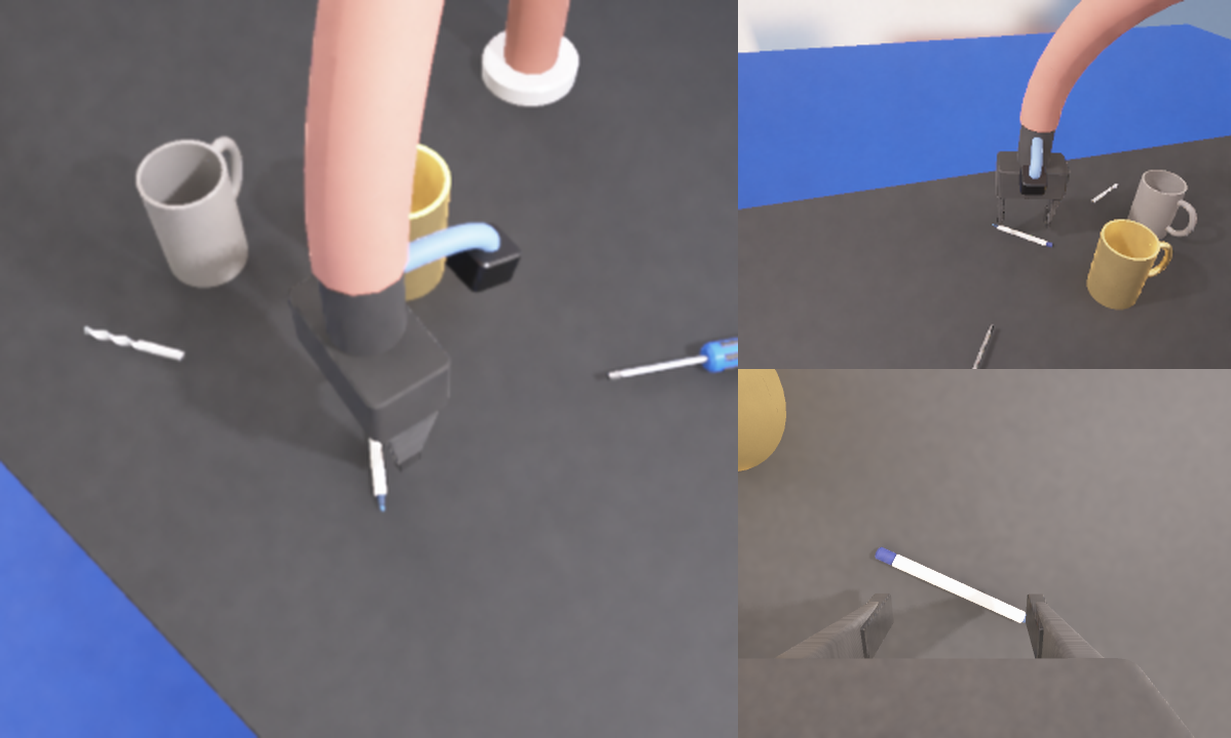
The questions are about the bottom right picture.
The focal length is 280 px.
greater camera distance (point (783, 594), point (984, 404)) = point (783, 594)
the pen located at (948, 584) depth estimate = 17cm
viewer distance to point (956, 650) = 19cm
range offset point (1139, 656) behind point (782, 437) = 5cm
estimated depth of point (739, 633) = 19cm
